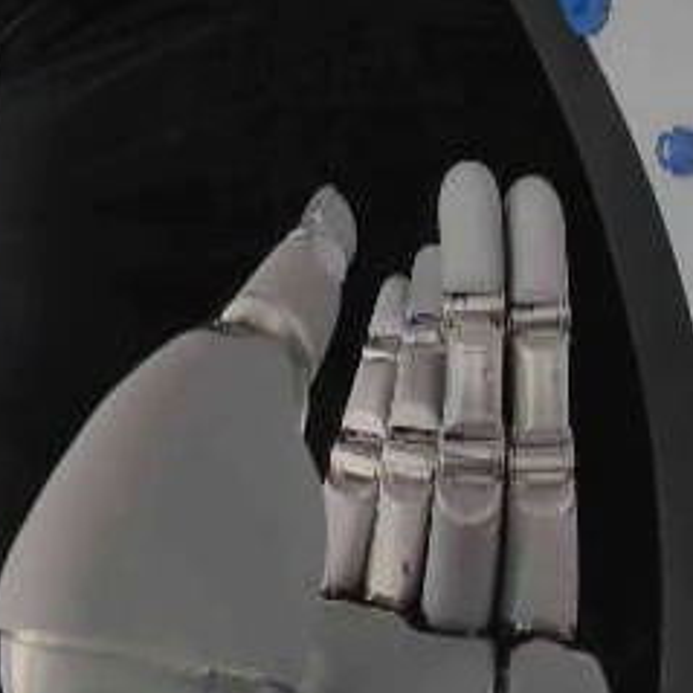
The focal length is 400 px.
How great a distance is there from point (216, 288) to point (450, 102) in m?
0.560

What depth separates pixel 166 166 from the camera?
2.740 ft

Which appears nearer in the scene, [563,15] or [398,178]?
[563,15]

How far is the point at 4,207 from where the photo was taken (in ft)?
2.992

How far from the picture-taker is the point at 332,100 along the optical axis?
2.672 feet

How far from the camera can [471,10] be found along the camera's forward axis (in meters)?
0.854

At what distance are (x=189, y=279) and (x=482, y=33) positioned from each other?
2.627 ft

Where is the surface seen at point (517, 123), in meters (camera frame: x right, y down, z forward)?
(0.335, -0.341, 0.701)

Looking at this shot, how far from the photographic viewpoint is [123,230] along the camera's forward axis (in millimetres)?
798

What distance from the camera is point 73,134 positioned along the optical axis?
94.6cm

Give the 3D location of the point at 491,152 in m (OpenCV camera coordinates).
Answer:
(0.281, -0.294, 0.716)

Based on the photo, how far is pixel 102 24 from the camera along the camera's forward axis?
112.3 cm

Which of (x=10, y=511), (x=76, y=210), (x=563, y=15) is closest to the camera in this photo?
(x=563, y=15)

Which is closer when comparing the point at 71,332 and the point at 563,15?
the point at 563,15

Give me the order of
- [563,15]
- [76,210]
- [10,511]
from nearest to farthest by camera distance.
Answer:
[563,15] → [10,511] → [76,210]

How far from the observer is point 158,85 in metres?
0.937

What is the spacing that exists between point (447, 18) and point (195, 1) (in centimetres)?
77.9

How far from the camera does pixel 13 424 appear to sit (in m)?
0.682

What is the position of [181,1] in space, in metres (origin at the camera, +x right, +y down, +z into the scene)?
(-0.503, -0.920, 1.060)

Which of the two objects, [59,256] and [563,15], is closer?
[563,15]

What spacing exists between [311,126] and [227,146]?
190mm

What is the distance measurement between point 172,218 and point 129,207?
139 mm

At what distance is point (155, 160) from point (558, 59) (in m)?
0.856
